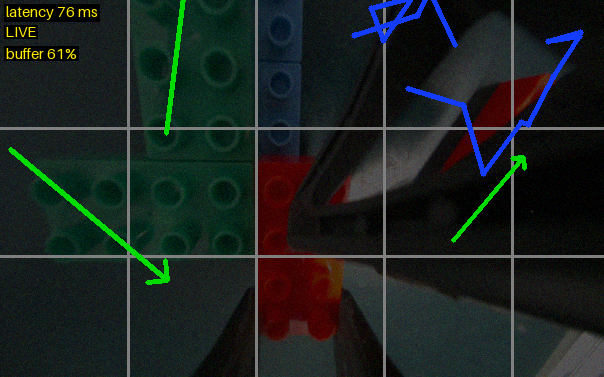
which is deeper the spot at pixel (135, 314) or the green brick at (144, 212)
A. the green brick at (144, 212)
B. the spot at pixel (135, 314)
B
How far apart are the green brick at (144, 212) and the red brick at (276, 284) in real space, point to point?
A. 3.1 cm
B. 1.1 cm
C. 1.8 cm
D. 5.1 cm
D
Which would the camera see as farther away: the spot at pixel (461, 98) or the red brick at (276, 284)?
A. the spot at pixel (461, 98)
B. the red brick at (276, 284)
A
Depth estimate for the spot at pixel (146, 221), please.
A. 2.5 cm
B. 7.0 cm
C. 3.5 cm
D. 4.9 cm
B
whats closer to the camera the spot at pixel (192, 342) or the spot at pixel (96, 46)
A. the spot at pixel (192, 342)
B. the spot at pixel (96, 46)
B
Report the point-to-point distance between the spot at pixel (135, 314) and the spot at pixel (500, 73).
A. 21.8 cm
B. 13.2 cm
A
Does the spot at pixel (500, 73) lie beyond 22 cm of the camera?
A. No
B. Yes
A
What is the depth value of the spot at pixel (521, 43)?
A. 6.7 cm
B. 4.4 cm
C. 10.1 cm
C
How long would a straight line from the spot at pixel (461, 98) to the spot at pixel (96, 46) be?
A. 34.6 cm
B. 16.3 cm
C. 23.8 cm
B
